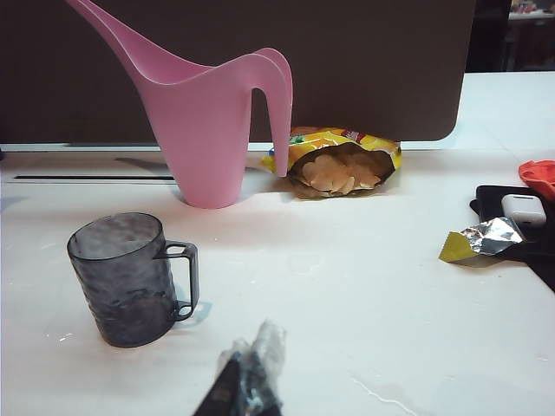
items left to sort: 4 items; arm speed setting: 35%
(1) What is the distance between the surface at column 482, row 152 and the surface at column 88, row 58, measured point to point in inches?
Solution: 28.8
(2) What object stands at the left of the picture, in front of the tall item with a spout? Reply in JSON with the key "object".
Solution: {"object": "dark translucent mug"}
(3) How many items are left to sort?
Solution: There are 4 items left to sort.
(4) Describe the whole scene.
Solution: A white tabletop holds a pink watering can, a dark translucent mug and an open yellow snack bag with chips showing. On the right are a crumpled piece of foil and yellow wrapper, a small white case on a black object, and something red at the edge. A large dark panel stands behind them, and the blurry tip of a gripper shows at the bottom.
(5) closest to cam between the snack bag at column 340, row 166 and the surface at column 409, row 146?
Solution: snack bag at column 340, row 166
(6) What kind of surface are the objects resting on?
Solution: A white tabletop
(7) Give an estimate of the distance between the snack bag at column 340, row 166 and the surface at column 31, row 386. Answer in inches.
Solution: 18.1
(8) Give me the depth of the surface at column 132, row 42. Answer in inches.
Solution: 20.9
